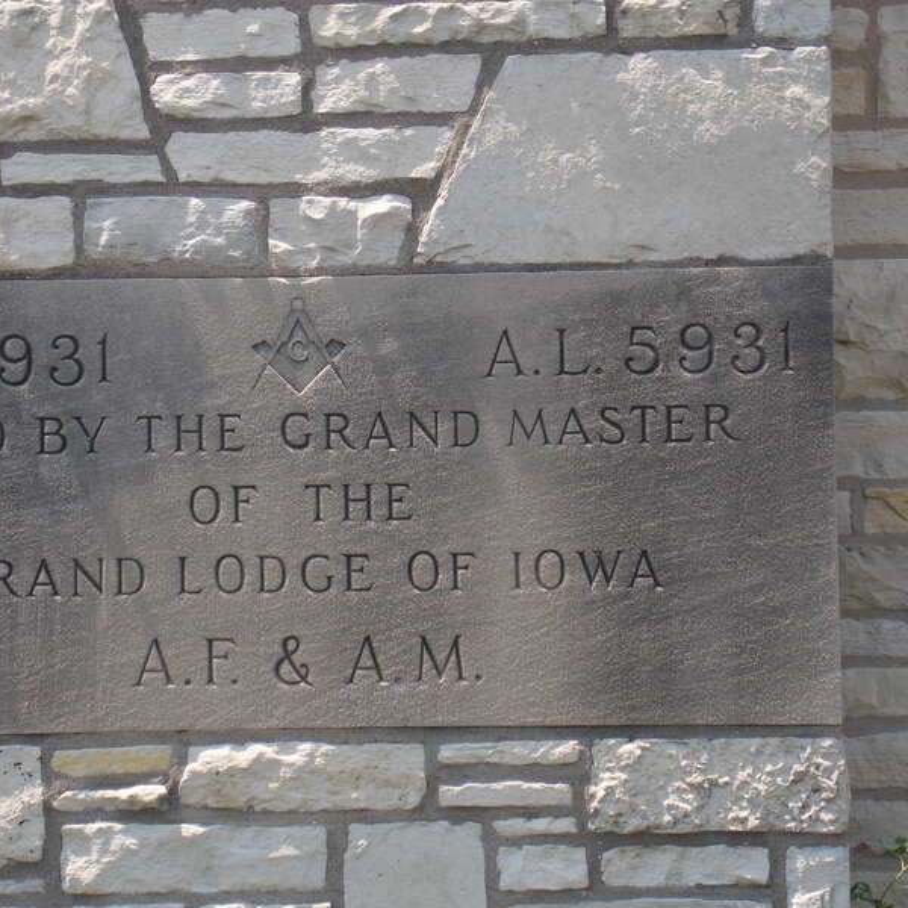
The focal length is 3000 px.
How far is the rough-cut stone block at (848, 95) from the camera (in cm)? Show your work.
Endpoints: (851, 67), (851, 116)
Real size ≈ 5.4 cm
Size in pixels = 116 - 67 = 49 px
Distance from the camera = focal length * real size / size in pixels = 3000 * 5.4 / 49 = 330.6 cm
